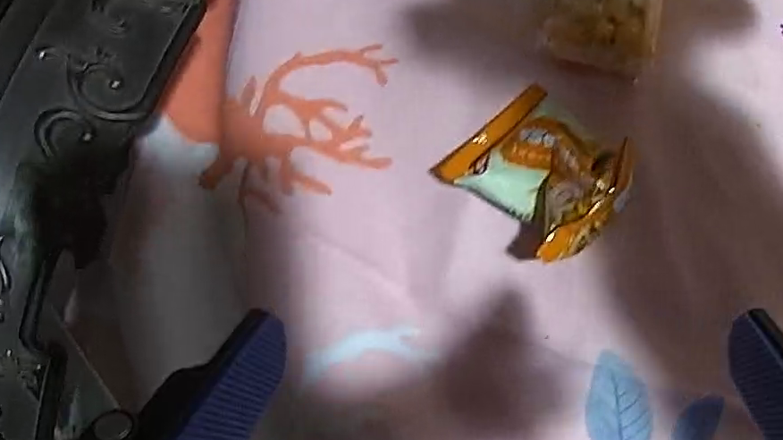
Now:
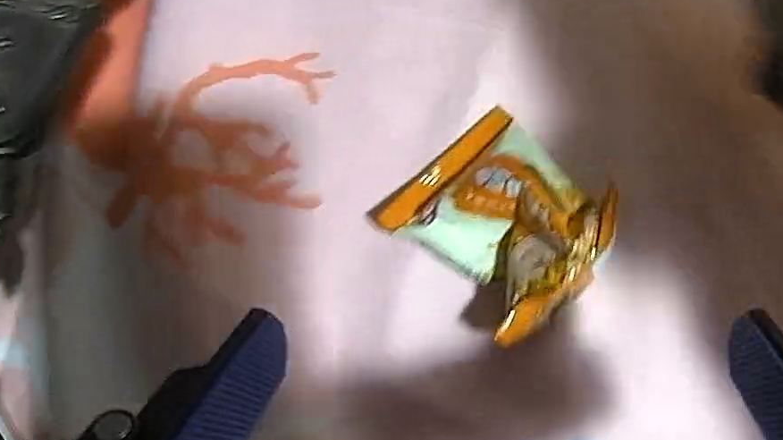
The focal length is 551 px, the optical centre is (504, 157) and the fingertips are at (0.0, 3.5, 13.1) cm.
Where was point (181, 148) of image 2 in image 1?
[272, 120]
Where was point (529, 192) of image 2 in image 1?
[561, 143]
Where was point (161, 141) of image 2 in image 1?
[253, 116]
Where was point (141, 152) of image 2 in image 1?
[234, 126]
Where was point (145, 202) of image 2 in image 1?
[241, 164]
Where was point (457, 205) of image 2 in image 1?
[504, 157]
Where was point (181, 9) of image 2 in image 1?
[262, 10]
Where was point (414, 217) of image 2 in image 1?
[469, 170]
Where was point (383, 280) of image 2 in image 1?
[443, 221]
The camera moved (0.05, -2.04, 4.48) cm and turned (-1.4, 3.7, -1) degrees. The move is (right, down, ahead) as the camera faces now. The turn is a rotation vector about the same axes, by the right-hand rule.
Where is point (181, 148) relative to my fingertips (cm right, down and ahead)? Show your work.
In image 1: (272, 120)
Lens distortion: too large to triangulate
Depth by eye ≈ 17.5 cm
Right of the camera ≈ -11.7 cm
Down from the camera ≈ -0.3 cm
Offset = (right, down, depth) - fingertips = (-11.7, -0.3, 17.5) - (0.0, 3.5, 13.1) = (-11.7, -3.8, 4.4) cm
Is that point where the fingertips would close? no
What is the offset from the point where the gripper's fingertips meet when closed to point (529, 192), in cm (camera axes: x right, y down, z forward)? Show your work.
In image 1: (561, 143)
Lens distortion: small
Corrected for the turn = (561, 143) rotated by (1.4, -3.7, 1) degrees = (526, 130)
Parallax in y = 130 - 192 = -62 px
Pixels from centre = 130 - 157 = -27 px
Depth = (focal length × move down - pixels from centre × move ahead) / parallax = (551 × (-2.04) - (-27) × 4.48) / (-62) = (-1124.04 - (-120.96)) / (-62) = -1003.08 / (-62) = 16.2 cm
Right of the camera = (x - centre x) × depth / focal length = (529 - 504) × 16.2 / 551 = 0.7 cm
Down from the camera = (y - centre y) × depth / focal length = (192 - 157) × 16.2 / 551 = 1.0 cm
Offset = (right, down, depth) - fingertips = (0.7, 1.0, 16.2) - (0.0, 3.5, 13.1) = (0.7, -2.5, 3.1) cm
Is that point where the fingertips would close? no
